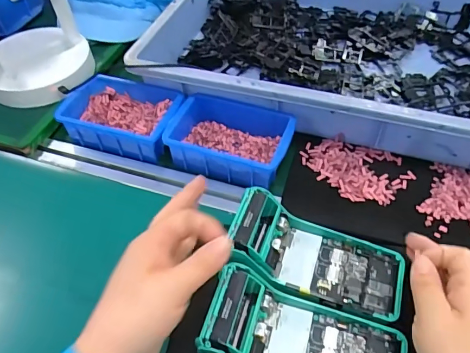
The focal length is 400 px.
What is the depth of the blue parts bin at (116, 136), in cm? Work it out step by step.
Edge pixels: (62, 102), (165, 127)
Physical size ≈ 14.5 cm
Size in the image = sqrt((165 - 62)^2 + (127 - 102)^2) = 106 px
Depth = focal length * physical size / size in the image = 400 * 14.5 / 106 = 54.7 cm
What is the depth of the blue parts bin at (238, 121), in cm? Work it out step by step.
Edge pixels: (166, 126), (285, 155)
Physical size ≈ 15.5 cm
Size in the image = sqrt((285 - 166)^2 + (155 - 126)^2) = 122 px
Depth = focal length * physical size / size in the image = 400 * 15.5 / 122 = 50.8 cm
